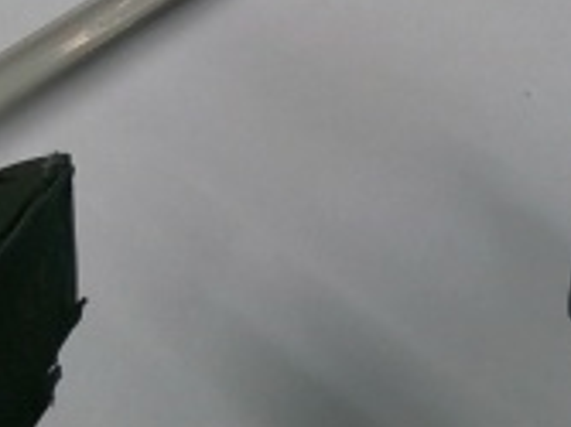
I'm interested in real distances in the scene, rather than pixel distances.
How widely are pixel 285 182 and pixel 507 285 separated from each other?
0.159 feet

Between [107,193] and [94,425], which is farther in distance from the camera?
[107,193]

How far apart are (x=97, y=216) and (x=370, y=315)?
0.060m

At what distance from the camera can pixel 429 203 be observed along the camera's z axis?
155 mm

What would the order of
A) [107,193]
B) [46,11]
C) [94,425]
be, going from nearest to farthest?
[94,425] < [107,193] < [46,11]

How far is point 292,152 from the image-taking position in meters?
0.161

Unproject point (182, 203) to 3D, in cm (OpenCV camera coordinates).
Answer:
(-2.2, -0.2, 15.7)

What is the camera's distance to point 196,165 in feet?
0.526

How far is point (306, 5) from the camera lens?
0.178 metres

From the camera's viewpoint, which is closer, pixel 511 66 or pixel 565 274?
pixel 565 274

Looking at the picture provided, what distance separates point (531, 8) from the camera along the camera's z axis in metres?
0.175

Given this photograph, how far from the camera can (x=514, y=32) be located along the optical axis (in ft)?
0.564

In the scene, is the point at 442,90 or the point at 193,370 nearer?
the point at 193,370

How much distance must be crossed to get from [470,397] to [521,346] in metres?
0.014

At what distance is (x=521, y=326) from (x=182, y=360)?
6.4 cm

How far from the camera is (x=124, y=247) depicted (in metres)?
0.153

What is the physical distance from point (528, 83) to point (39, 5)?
0.119m

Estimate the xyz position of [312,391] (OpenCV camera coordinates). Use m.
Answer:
(0.005, 0.032, 0.139)

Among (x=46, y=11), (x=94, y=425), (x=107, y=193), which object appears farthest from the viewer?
(x=46, y=11)

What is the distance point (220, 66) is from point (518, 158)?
0.069 metres

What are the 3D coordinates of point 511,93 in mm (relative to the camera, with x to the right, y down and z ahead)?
(50, -27, 165)

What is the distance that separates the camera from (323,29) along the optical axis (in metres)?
0.175

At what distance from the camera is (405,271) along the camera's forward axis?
5.84 inches
